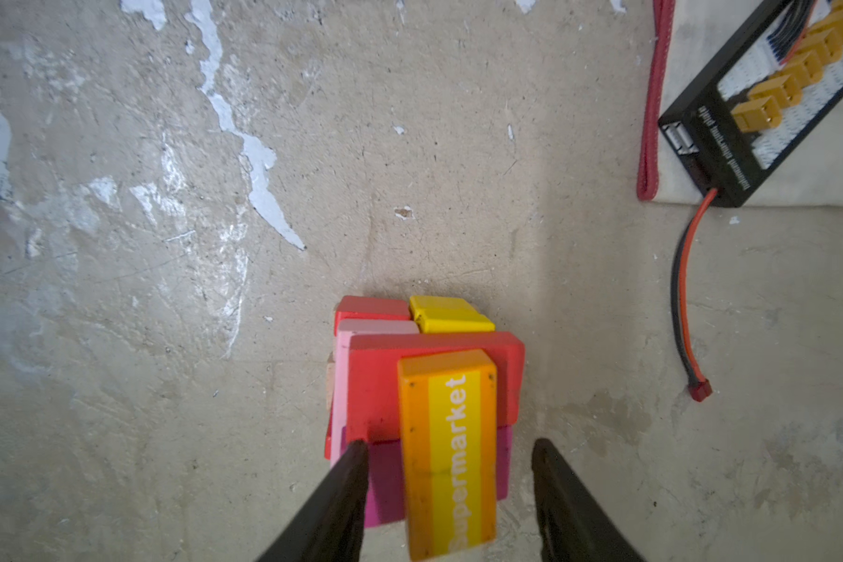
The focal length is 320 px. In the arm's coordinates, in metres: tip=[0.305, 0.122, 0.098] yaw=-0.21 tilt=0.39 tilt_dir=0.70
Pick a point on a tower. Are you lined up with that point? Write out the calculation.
Tower: pixel (422, 389)
Where the gripper would land: (445, 460)
Offset right in the picture ≈ -0.007 m
Offset up in the picture ≈ 0.022 m
Picture right, in the arm's axes = (cos(yaw), sin(yaw)) = (cos(-0.21), sin(-0.21)) = (0.978, -0.208)
Picture up, in the arm's axes = (-sin(yaw), cos(yaw)) = (0.208, 0.978)
Move = offset right · picture right + offset up · picture up = -0.007 · (0.978, -0.208) + 0.022 · (0.208, 0.978) = (-0.002, 0.023) m
Goal = tip + move = (0.305, 0.122) + (-0.002, 0.023) = (0.303, 0.145) m
Length of the move = √((-0.002)² + 0.023²) = 0.023 m
Lined up (within 0.02 m)? 0.023 ≥ 0.02, so no
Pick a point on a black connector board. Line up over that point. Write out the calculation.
Black connector board: pixel (778, 97)
Where the gripper would land: (445, 460)
Offset right in the picture ≈ 0.194 m
Offset up in the picture ≈ 0.127 m
Picture right, in the arm's axes = (cos(yaw), sin(yaw)) = (cos(-0.21), sin(-0.21)) = (0.978, -0.208)
Picture up, in the arm's axes = (-sin(yaw), cos(yaw)) = (0.208, 0.978)
Move = offset right · picture right + offset up · picture up = 0.194 · (0.978, -0.208) + 0.127 · (0.208, 0.978) = (0.216, 0.084) m
Goal = tip + move = (0.305, 0.122) + (0.216, 0.084) = (0.521, 0.206) m
Length of the move = √(0.216² + 0.084²) = 0.232 m
Lined up already (within 0.02 m)? 0.232 ≥ 0.02, so no
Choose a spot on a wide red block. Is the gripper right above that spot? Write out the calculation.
Wide red block: pixel (380, 385)
Where the gripper would land: (445, 460)
Offset right in the picture ≈ -0.017 m
Offset up in the picture ≈ 0.019 m
Picture right, in the arm's axes = (cos(yaw), sin(yaw)) = (cos(-0.21), sin(-0.21)) = (0.978, -0.208)
Picture up, in the arm's axes = (-sin(yaw), cos(yaw)) = (0.208, 0.978)
Move = offset right · picture right + offset up · picture up = -0.017 · (0.978, -0.208) + 0.019 · (0.208, 0.978) = (-0.013, 0.022) m
Goal = tip + move = (0.305, 0.122) + (-0.013, 0.022) = (0.292, 0.144) m
Length of the move = √((-0.013)² + 0.022²) = 0.026 m
Lined up (within 0.02 m)? 0.026 ≥ 0.02, so no
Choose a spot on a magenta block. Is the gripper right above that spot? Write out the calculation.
Magenta block: pixel (385, 481)
Where the gripper would land: (445, 460)
Offset right in the picture ≈ -0.017 m
Offset up in the picture ≈ -0.014 m
Picture right, in the arm's axes = (cos(yaw), sin(yaw)) = (cos(-0.21), sin(-0.21)) = (0.978, -0.208)
Picture up, in the arm's axes = (-sin(yaw), cos(yaw)) = (0.208, 0.978)
Move = offset right · picture right + offset up · picture up = -0.017 · (0.978, -0.208) + (-0.014) · (0.208, 0.978) = (-0.020, -0.010) m
Goal = tip + move = (0.305, 0.122) + (-0.020, -0.010) = (0.285, 0.112) m
Length of the move = √((-0.020)² + (-0.010)²) = 0.022 m
Lined up (within 0.02 m)? 0.022 ≥ 0.02, so no
